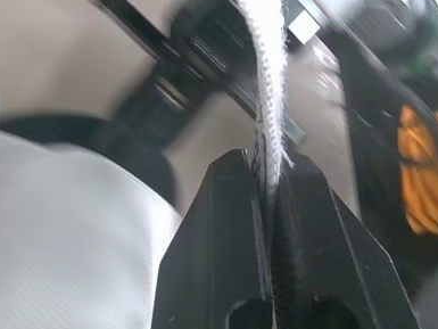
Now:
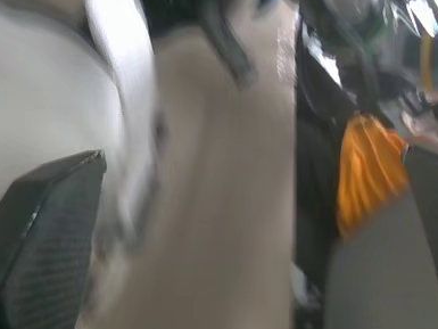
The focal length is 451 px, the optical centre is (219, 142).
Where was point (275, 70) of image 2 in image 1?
[318, 93]
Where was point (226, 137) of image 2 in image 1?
hidden
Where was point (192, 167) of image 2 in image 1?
hidden
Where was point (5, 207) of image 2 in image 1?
on the gripper
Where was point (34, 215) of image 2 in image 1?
on the gripper
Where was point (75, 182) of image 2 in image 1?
on the gripper
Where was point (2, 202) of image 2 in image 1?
on the gripper
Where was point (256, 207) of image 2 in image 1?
hidden
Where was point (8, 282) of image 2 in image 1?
on the gripper
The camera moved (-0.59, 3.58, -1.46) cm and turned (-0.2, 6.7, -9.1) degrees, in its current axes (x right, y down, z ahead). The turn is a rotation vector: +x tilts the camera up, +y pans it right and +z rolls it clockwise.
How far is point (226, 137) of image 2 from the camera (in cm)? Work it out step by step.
In image 1: hidden, so can't triangulate
Estimated depth ≈ 31.7 cm
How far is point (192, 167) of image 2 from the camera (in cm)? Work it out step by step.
In image 1: hidden, so can't triangulate
Estimated depth ≈ 27.4 cm
